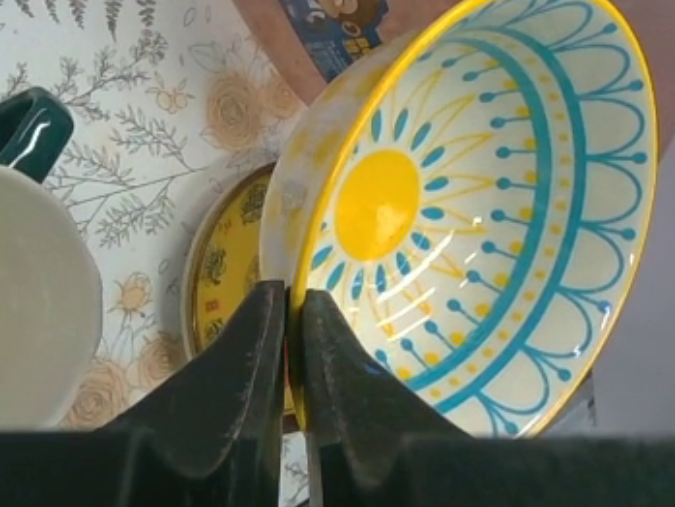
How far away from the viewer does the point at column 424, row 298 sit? Roughly 0.218m.
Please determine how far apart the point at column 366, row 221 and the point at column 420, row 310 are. Roughly 0.031m.
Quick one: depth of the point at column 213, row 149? Roughly 0.406m.
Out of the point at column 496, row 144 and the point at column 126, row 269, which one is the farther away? The point at column 126, row 269.
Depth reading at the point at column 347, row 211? Roughly 0.200m.
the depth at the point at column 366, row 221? Roughly 0.206m.
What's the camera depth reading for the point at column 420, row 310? Roughly 0.217m.
